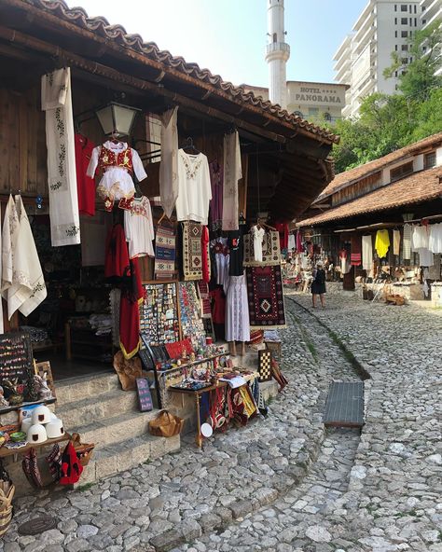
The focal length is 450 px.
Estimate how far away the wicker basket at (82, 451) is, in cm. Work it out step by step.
Endpoints: (74, 432), (86, 465)
Actual size ≈ 33.7 cm
Size in the image = √((86 - 74)² + (465 - 432)²) = 35 px
Depth = focal length · actual size / size in the image = 450 · 33.7 / 35 = 433.3 cm
